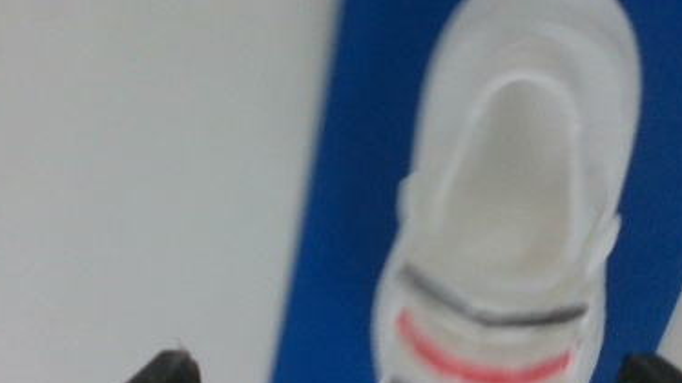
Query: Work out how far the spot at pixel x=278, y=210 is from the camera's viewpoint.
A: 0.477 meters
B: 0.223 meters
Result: B
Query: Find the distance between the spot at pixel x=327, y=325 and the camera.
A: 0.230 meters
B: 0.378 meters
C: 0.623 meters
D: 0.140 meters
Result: A
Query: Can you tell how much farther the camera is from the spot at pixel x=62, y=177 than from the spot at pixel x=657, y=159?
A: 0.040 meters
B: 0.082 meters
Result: A
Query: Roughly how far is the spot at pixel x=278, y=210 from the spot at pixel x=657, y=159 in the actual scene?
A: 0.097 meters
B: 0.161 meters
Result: A
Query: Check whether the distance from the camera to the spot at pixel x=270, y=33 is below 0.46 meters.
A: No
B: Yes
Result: B
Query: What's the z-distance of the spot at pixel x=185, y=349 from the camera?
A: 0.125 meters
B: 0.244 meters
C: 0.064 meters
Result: B
